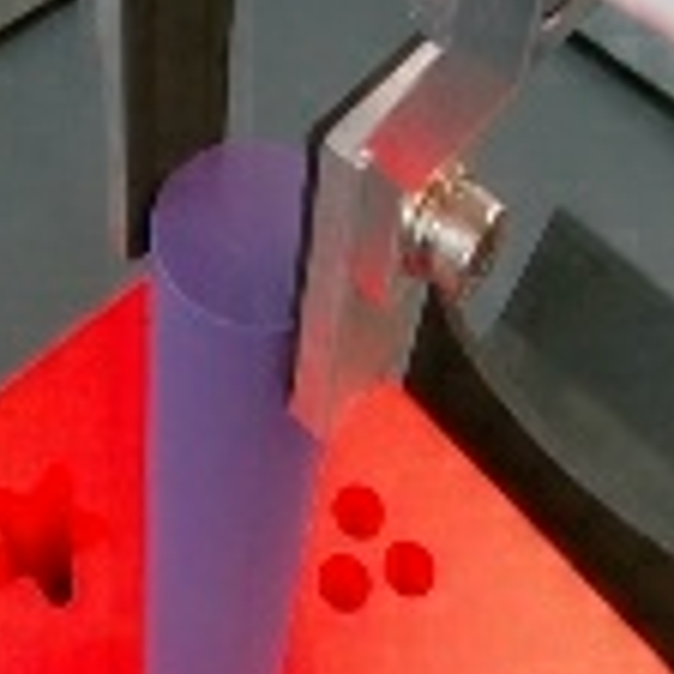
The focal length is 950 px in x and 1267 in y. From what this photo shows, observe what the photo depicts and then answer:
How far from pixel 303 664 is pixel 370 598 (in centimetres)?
2.6

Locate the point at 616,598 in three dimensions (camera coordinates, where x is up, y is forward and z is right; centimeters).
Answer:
(-6.2, 30.6, 8.6)

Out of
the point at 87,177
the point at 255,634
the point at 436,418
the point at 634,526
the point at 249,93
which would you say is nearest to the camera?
the point at 255,634

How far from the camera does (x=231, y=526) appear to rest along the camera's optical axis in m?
0.16

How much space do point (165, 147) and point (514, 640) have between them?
170 mm

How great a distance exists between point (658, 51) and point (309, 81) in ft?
0.56

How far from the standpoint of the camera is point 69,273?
0.38m

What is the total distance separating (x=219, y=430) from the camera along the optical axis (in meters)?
0.15

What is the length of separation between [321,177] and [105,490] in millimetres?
175

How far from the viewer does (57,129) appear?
0.42 m

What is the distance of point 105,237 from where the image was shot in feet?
1.28

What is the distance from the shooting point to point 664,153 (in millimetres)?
479

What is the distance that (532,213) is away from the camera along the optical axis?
0.44m

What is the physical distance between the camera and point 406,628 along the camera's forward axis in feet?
0.88

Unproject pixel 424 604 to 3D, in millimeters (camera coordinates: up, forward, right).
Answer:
(-58, 273, 25)

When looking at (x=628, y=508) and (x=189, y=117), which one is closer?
(x=189, y=117)

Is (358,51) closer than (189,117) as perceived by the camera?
No

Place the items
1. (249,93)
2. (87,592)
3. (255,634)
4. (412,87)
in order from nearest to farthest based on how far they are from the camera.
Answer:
(412,87) < (255,634) < (87,592) < (249,93)

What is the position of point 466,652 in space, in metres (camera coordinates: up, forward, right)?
(-0.067, 0.268, 0.036)

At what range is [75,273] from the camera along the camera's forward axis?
0.38 m

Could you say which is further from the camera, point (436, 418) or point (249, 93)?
point (249, 93)

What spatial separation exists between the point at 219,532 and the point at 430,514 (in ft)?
0.45

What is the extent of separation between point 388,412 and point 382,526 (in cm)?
3.0
